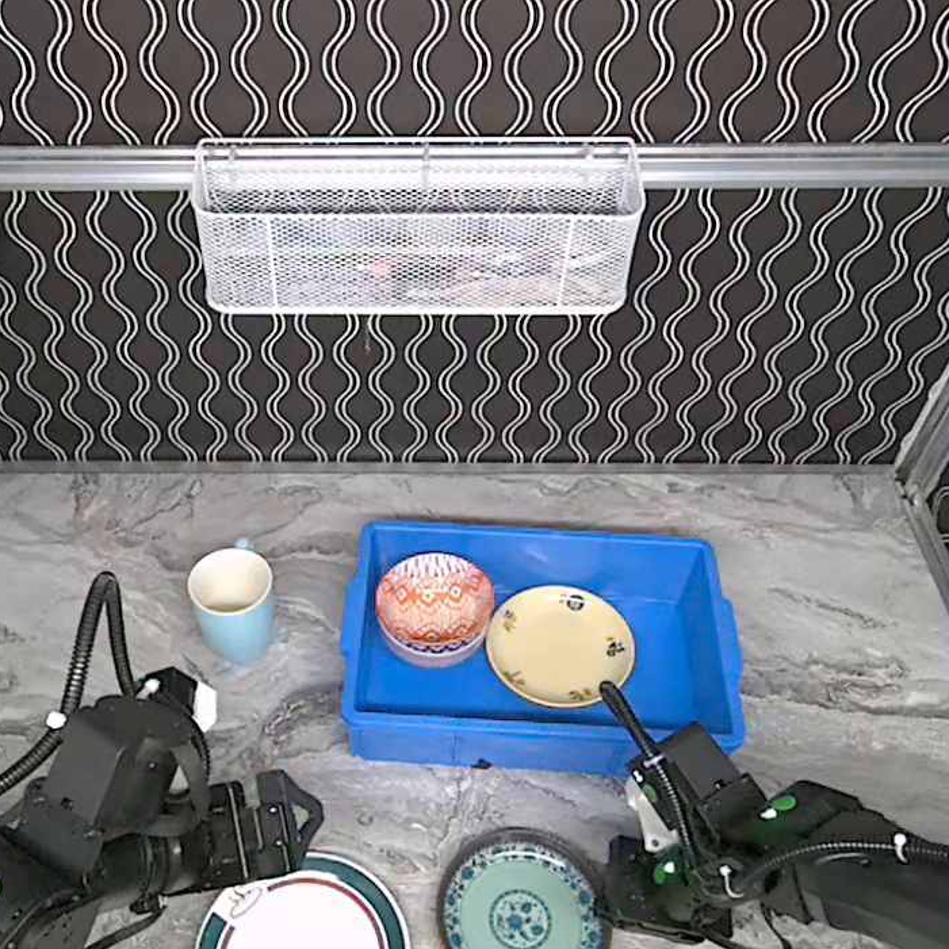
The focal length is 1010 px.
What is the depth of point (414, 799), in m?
0.958
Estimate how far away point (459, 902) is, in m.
0.881
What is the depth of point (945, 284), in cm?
106.7
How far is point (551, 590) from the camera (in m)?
1.077
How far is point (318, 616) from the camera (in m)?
1.088
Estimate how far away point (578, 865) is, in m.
0.894
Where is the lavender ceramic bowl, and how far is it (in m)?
(417, 655), 0.978 m
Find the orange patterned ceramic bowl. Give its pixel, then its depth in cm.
(428, 601), 104.6 cm
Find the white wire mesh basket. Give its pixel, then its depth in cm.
(446, 206), 60.4 cm
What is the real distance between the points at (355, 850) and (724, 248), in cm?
71.1
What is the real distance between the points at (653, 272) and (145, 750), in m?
0.783
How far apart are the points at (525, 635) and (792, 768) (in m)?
0.288
